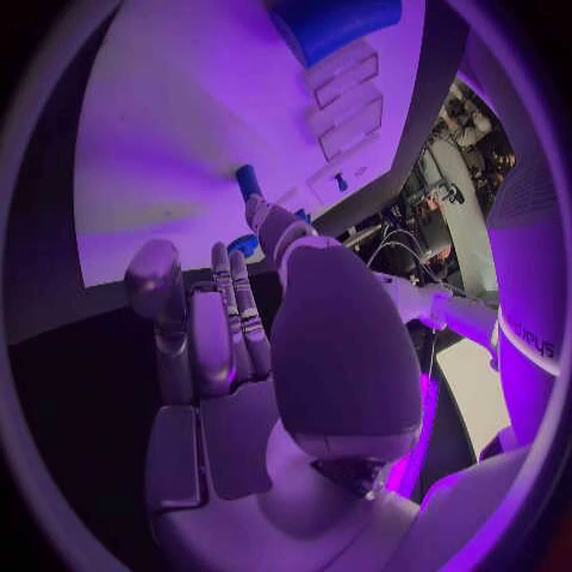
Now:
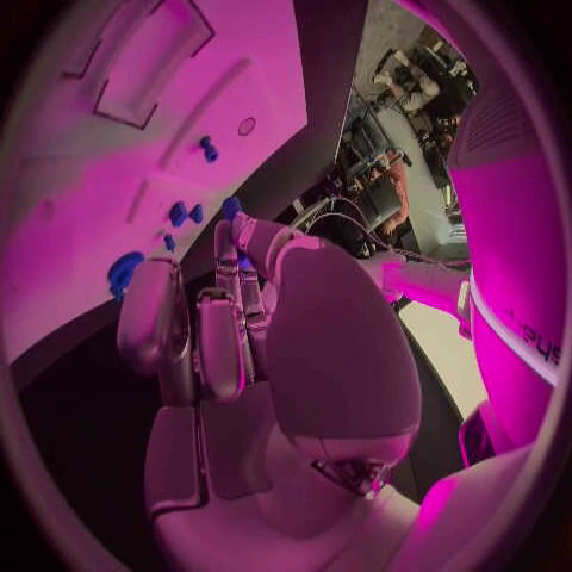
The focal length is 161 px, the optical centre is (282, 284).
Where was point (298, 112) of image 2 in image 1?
[388, 163]
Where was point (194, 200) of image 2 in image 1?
[310, 210]
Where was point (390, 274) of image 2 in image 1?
[436, 304]
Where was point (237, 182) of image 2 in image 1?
[335, 204]
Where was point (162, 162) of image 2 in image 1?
[310, 181]
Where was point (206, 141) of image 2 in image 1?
[340, 176]
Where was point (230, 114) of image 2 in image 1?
[357, 162]
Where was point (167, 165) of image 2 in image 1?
[313, 184]
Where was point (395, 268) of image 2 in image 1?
[441, 299]
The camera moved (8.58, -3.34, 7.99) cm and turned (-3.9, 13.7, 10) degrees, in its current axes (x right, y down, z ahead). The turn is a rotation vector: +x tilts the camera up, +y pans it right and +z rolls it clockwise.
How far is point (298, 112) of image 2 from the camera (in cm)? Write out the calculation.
Same point in image 1: (388, 163)
Lens distortion: too large to triangulate
Depth by eye ≈ 18.2 cm
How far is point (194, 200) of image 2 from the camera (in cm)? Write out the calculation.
Same point in image 1: (310, 210)
Lens distortion: too large to triangulate
Depth by eye ≈ 19.9 cm
